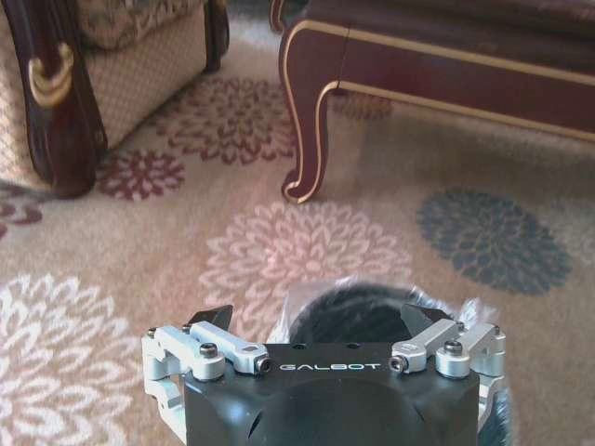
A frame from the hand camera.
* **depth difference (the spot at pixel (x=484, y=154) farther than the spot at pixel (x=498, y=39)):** 2 ft
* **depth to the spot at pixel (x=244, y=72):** 5 ft
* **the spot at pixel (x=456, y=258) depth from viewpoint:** 3 ft
